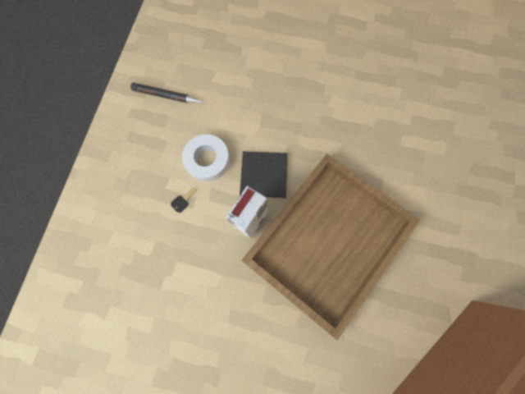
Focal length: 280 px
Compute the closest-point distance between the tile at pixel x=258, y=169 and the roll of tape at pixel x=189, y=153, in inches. 0.7
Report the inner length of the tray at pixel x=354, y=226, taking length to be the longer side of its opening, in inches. 6.3
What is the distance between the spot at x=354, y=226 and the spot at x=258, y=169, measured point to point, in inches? 5.9
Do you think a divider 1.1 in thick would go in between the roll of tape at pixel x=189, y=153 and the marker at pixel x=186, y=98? yes
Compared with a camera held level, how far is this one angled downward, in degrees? 77
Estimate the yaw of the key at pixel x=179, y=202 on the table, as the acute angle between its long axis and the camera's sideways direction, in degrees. 46
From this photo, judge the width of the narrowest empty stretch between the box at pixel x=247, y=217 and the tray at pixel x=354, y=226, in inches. 0.4
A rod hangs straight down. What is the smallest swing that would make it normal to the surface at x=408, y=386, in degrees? 90
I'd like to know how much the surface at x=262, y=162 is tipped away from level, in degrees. 0
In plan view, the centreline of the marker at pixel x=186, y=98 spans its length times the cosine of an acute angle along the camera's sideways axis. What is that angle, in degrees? 15
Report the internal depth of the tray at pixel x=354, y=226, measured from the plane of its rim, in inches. 0.7
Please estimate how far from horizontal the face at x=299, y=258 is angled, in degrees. 0
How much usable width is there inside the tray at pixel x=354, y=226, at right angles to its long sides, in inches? 5.0
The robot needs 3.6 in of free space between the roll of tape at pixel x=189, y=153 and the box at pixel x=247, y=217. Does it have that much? no
